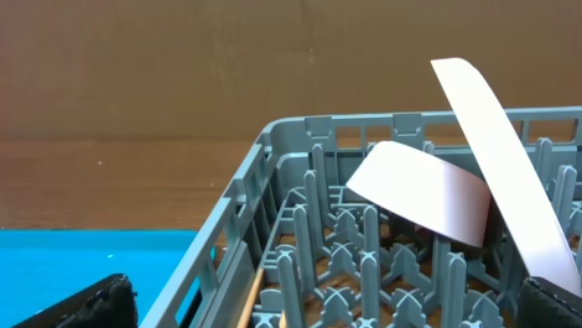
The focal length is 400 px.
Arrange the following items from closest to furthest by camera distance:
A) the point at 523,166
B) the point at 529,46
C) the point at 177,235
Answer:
the point at 523,166 → the point at 177,235 → the point at 529,46

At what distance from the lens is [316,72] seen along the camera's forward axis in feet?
1.957

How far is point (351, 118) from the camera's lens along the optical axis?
17.04 inches

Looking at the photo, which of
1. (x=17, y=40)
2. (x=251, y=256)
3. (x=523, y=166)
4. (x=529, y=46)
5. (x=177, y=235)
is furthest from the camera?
(x=17, y=40)

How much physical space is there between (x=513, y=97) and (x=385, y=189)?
1.228 feet

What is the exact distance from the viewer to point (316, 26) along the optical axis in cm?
56.7

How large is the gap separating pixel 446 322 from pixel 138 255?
310 mm

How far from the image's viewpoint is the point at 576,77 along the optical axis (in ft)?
1.669

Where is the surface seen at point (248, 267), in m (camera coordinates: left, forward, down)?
(0.033, 0.331, 0.084)

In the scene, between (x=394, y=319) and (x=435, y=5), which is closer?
(x=394, y=319)

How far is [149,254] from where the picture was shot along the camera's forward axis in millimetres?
428

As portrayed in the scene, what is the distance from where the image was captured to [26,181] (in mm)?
637

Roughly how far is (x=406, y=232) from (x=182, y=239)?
8.89 inches

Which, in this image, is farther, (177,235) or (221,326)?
(177,235)

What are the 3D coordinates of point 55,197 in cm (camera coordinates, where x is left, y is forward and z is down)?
(32.1, 57.8, 4.5)

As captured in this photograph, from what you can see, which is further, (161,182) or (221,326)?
(161,182)

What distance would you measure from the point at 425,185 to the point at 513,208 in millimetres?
98

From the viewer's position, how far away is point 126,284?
97 millimetres

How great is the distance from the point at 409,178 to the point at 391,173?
1.3cm

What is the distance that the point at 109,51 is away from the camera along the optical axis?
0.670m

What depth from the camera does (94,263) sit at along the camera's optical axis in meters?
0.427

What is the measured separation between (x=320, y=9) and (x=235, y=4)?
0.407ft

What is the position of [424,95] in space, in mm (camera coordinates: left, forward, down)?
(-195, 570, -100)
